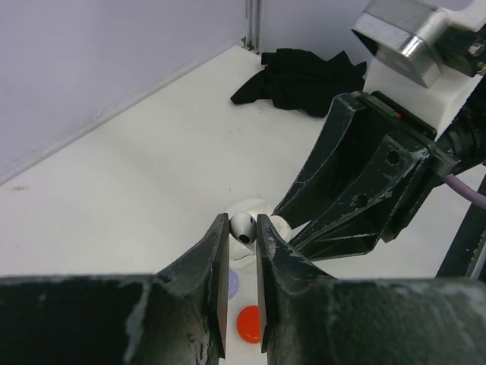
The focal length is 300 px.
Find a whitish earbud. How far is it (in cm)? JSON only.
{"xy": [241, 222], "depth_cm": 13.8}
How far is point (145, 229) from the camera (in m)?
0.510
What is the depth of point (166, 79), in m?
0.742
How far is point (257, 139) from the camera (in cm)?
64.0
